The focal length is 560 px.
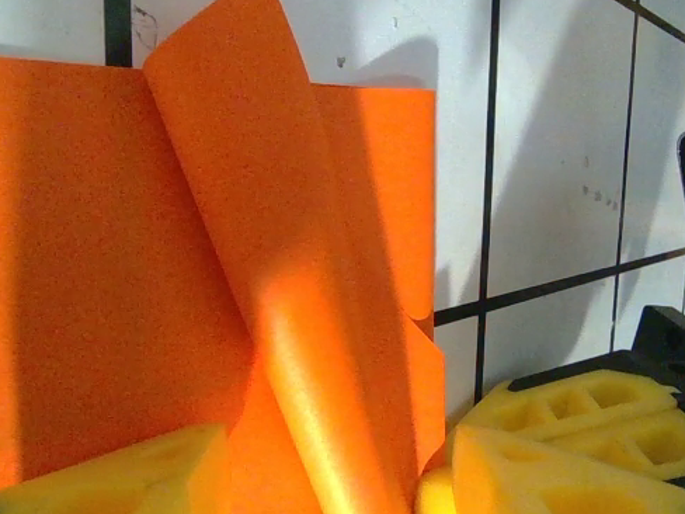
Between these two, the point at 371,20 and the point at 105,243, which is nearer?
the point at 105,243

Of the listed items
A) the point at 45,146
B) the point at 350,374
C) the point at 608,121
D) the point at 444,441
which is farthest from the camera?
the point at 608,121

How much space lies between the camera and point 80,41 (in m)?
0.074

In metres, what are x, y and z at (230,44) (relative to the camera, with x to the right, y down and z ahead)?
(-0.016, -0.030, 0.079)

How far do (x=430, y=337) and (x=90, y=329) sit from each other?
80 millimetres

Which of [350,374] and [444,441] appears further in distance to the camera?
[444,441]

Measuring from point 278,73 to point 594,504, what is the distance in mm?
74

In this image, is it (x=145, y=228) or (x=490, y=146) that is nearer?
(x=145, y=228)

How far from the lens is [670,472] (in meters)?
0.114

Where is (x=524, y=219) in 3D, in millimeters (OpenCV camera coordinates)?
(54, -11, 165)

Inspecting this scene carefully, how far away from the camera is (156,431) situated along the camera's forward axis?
89mm

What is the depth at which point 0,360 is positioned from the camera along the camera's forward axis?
0.071 meters

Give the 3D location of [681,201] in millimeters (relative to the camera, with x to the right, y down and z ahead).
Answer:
(167, -27, 274)

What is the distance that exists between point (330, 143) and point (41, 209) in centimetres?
5.2

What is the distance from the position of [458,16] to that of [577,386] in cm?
9.8

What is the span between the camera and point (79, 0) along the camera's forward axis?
0.240 feet

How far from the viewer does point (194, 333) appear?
91 mm

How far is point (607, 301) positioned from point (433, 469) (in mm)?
122

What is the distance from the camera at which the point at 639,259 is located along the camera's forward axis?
0.241 meters

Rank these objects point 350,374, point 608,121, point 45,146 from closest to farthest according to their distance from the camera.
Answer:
point 45,146 < point 350,374 < point 608,121

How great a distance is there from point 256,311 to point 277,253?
0.034 ft

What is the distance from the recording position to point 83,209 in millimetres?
76

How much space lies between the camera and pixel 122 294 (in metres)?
0.082
